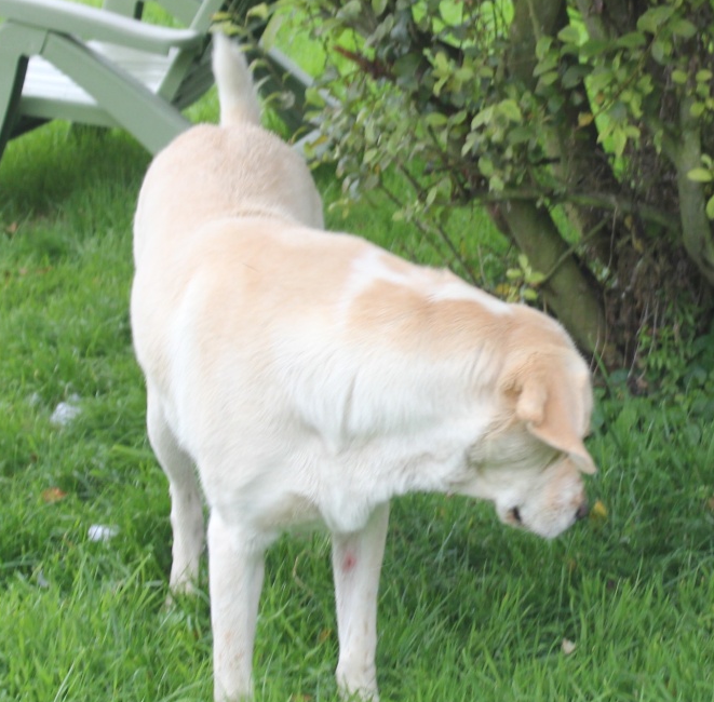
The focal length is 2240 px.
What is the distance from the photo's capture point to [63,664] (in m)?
5.07

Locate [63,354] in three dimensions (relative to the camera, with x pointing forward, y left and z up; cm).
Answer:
(788, 103, -1)

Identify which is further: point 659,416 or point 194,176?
point 659,416

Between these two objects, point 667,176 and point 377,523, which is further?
point 667,176

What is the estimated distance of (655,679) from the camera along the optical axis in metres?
4.99

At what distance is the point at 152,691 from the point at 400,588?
933mm

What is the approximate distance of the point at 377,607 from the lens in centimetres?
566

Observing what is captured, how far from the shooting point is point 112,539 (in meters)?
6.09

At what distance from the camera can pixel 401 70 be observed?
655cm

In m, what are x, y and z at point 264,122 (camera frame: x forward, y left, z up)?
(11.98, 0.50, 1.22)

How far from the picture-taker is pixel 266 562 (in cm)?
597

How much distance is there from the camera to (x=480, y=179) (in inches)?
280

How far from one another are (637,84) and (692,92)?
12.4 inches

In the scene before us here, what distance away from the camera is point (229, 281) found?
4.64 meters

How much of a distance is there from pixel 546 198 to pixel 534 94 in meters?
0.72

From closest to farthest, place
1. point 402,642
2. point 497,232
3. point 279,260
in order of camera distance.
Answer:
point 279,260
point 402,642
point 497,232

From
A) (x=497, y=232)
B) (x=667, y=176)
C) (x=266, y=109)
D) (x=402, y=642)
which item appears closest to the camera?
(x=402, y=642)

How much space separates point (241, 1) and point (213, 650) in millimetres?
4889

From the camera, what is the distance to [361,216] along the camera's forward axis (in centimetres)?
1002

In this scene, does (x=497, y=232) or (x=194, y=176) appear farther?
(x=497, y=232)

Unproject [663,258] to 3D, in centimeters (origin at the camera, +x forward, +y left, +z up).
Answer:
(719, -98, 30)

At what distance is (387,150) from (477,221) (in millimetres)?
3215

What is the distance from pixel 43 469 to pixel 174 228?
1.41m
